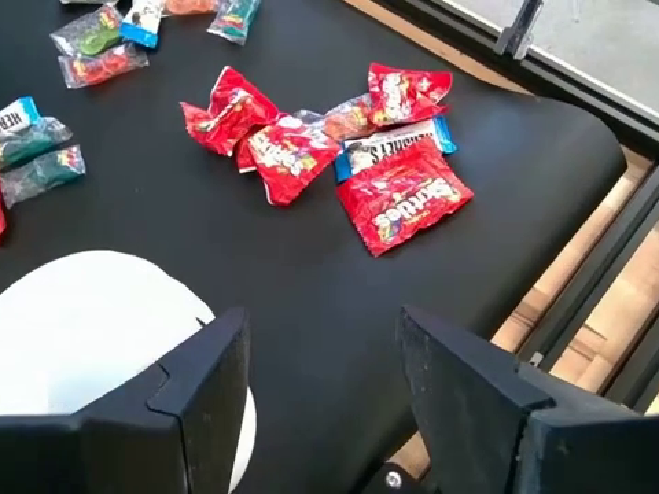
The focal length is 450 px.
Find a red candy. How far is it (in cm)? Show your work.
Position in the image: (408, 91)
Endpoints: (370, 94), (445, 94)
Span in the image = 445 - 370 = 75 px
Real span ≈ 6.1 cm
Distance = focal length · real span / span in the image = 450 · 6.1 / 75 = 36.6 cm
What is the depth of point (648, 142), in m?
0.330
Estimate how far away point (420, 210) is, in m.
0.315
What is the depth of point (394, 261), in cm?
31.9
